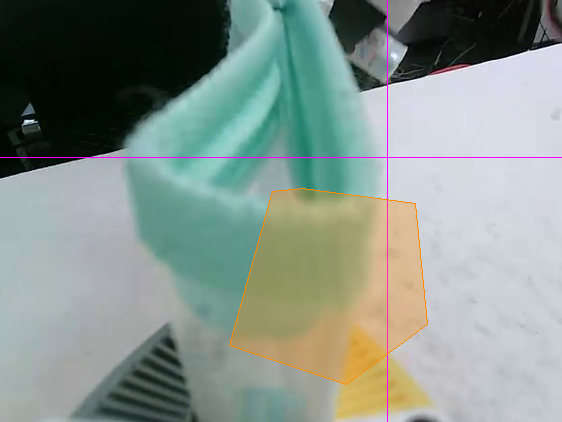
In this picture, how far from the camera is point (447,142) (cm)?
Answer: 45.3
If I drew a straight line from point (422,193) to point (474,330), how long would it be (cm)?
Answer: 14.6
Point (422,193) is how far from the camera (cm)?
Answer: 38.6
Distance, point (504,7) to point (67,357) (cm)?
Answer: 194.0
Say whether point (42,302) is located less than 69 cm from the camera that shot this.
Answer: yes
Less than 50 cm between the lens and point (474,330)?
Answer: yes
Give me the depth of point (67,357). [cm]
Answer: 26.6
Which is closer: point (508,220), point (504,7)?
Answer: point (508,220)
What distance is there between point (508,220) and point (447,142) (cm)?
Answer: 13.0
